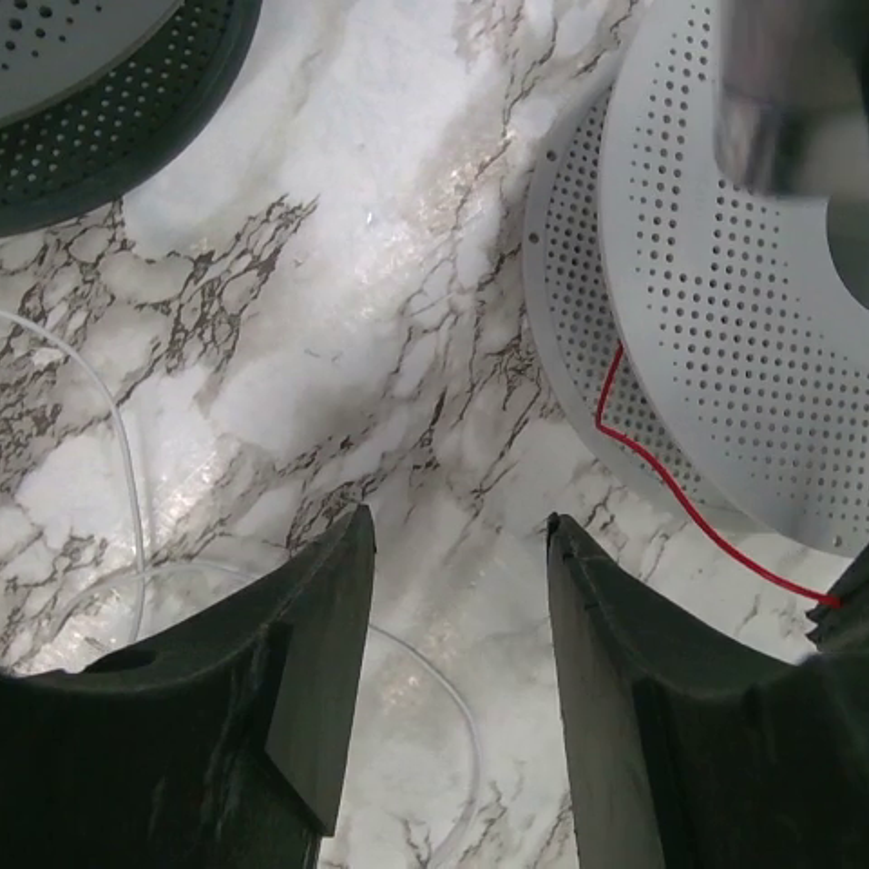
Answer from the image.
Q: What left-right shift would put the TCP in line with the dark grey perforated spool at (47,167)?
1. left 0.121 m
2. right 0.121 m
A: 1
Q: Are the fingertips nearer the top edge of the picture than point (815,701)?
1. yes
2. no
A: 1
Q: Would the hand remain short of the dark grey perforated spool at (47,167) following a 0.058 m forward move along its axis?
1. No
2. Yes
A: 2
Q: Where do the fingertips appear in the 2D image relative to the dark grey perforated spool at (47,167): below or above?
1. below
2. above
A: 1
